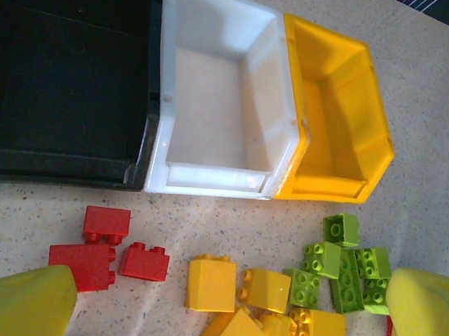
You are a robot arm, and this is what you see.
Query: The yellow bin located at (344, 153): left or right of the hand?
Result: Relative to the end effector, the yellow bin located at (344, 153) falls on the right.
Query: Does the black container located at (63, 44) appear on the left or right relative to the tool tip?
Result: The black container located at (63, 44) is positioned to the gripper's left.
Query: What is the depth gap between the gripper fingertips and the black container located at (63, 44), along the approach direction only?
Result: To be level with the black container located at (63, 44), the gripper must still advance 23.8 cm.
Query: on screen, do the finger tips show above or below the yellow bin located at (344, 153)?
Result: In the shot, the finger tips are below the yellow bin located at (344, 153).
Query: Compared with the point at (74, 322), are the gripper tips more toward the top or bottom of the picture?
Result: The gripper tips are closer to the top edge than the point at (74, 322).
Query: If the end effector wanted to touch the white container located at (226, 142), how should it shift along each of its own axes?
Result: In the end effector's own frame, reaching the white container located at (226, 142) takes a move of 0.4 cm to the left, 5.6 cm down and 24.1 cm forward.
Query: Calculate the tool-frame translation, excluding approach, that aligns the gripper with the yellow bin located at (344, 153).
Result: The sideways and vertical offset from the gripper's axis to the yellow bin located at (344, 153) is 13.3 cm to the right and 8.2 cm down.
